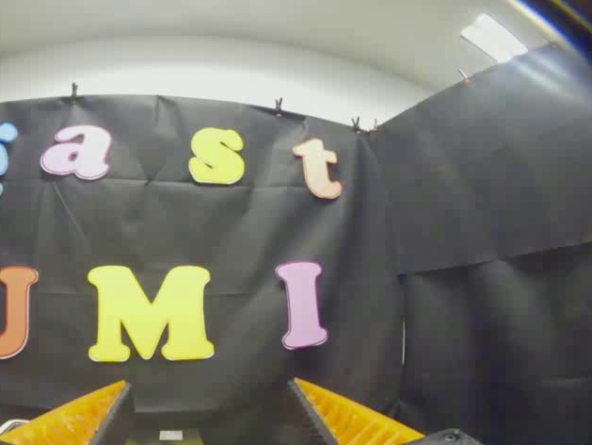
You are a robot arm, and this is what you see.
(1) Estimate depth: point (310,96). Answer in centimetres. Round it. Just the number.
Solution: 153
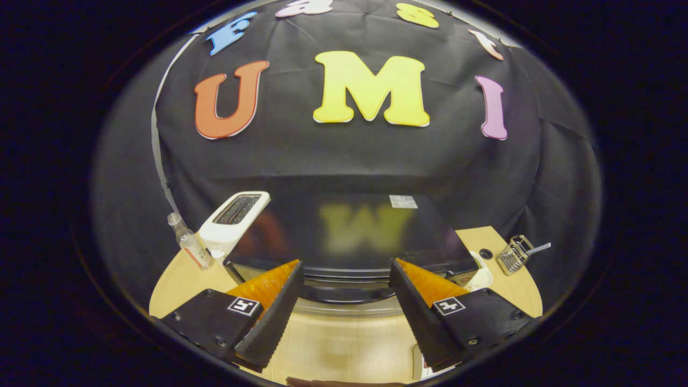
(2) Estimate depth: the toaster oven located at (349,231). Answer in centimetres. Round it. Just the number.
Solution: 23
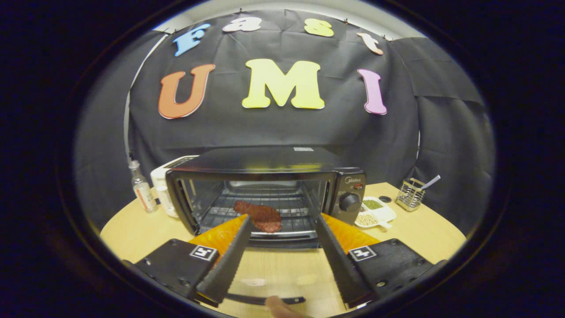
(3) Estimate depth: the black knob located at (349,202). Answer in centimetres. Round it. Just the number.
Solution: 20
